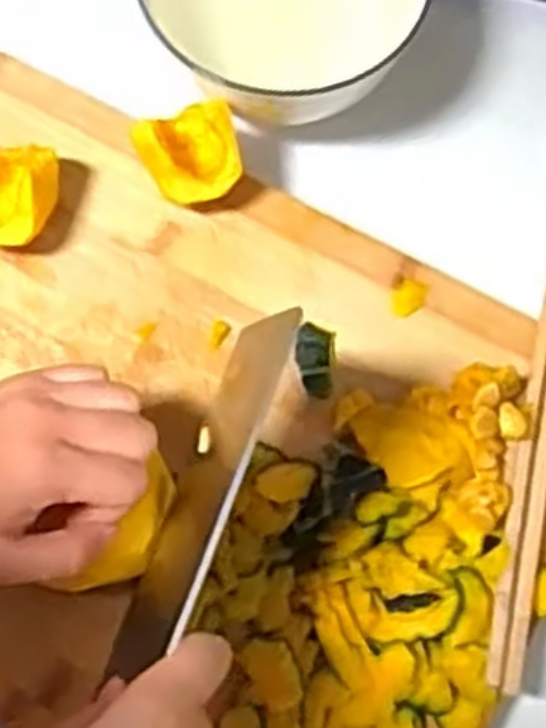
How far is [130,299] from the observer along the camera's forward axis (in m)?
0.557

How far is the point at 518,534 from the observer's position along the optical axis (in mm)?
510

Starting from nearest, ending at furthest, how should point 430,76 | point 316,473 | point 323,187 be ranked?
1. point 316,473
2. point 430,76
3. point 323,187

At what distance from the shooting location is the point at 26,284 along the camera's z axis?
56.9cm

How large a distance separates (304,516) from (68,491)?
0.427 ft

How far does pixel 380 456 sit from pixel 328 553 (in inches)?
2.17

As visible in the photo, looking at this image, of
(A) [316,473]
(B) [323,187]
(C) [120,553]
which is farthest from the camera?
(B) [323,187]

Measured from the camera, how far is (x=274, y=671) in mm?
482

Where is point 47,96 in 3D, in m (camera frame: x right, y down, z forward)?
(-0.127, -0.149, 0.603)

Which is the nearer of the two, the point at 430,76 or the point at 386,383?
the point at 386,383

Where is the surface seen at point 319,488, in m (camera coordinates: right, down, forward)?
(0.022, 0.061, 0.520)

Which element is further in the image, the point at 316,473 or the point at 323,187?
the point at 323,187

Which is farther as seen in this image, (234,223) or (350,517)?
(234,223)

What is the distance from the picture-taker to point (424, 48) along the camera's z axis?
61.4cm

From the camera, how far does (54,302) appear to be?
1.847 ft

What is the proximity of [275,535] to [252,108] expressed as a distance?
8.61 inches

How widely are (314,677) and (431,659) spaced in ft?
0.177

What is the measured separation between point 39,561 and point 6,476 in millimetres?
41

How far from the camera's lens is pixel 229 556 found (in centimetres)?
50.2

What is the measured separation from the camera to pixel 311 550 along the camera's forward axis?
50.4cm

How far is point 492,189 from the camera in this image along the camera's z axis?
0.702 meters

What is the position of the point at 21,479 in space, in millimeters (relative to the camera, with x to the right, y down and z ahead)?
(-99, 46, 418)
